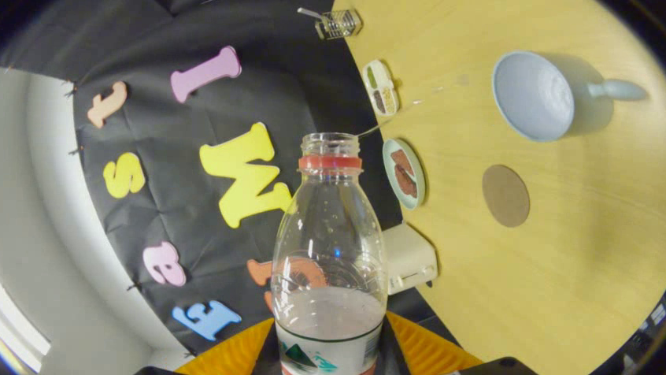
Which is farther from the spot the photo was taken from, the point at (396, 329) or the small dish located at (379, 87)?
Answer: It's the small dish located at (379, 87).
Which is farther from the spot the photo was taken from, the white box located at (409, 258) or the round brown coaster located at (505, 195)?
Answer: It's the white box.
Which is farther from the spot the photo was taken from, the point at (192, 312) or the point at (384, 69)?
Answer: It's the point at (192, 312).
